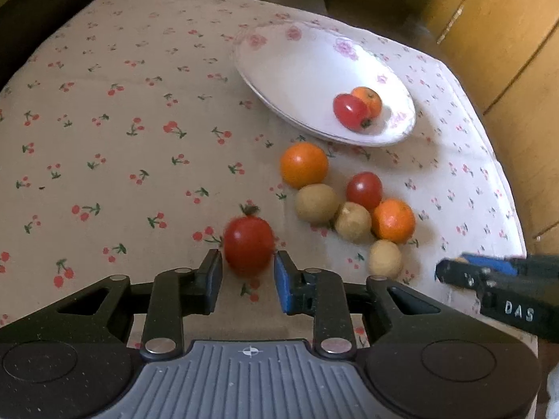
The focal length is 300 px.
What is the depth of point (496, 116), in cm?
65.3
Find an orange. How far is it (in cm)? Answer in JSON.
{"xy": [368, 101], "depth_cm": 25.6}
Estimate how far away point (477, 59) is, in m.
0.720
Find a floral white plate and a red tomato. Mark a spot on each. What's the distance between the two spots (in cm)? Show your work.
Floral white plate: at (291, 78), depth ≈ 28.1 cm
Red tomato: at (248, 245), depth ≈ 15.4 cm
Gap across the image ≈ 14.6 cm
Depth gap = 28.1 - 15.4 = 12.7 cm
Distance = √(gap across the image² + depth gap²) = √(14.6² + 12.7²) = 19.4 cm
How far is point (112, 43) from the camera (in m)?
0.263
